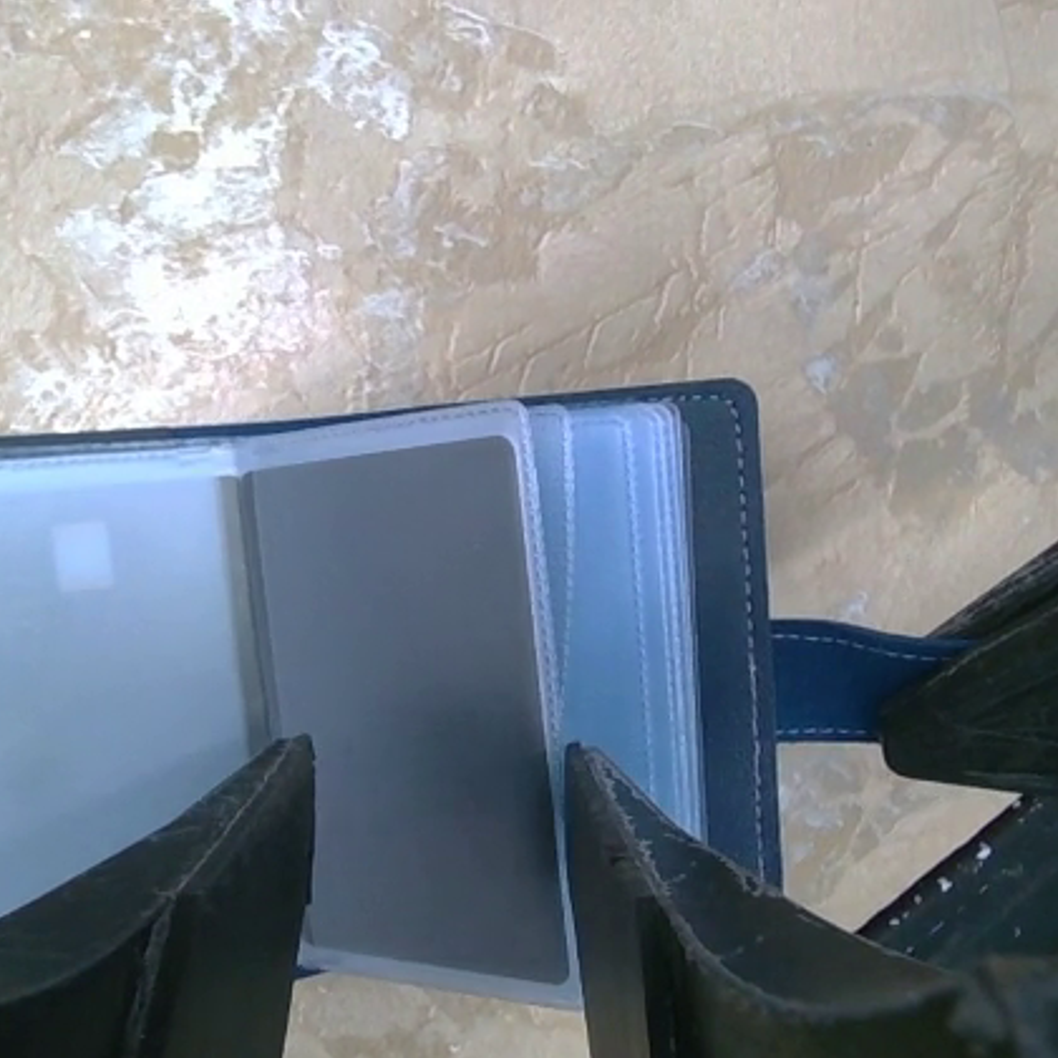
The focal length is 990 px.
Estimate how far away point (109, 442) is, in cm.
16.5
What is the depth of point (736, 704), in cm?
16.4
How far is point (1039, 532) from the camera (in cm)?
24.4
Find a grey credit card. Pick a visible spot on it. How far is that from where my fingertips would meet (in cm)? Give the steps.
Where the fingertips would meet: pixel (435, 765), depth ≈ 14.8 cm
Grey credit card: pixel (411, 699), depth ≈ 15.5 cm
Forward = object depth - fingertip depth = 15.5 - 14.8 = 0.7 cm
Right of the fingertips ≈ -0.4 cm
Down from the fingertips ≈ -0.9 cm
Straight-line distance = sqrt(forward^2 + right^2 + down^2) = sqrt(0.7^2 + (-0.4)^2 + (-0.9)^2) = 1.2 cm
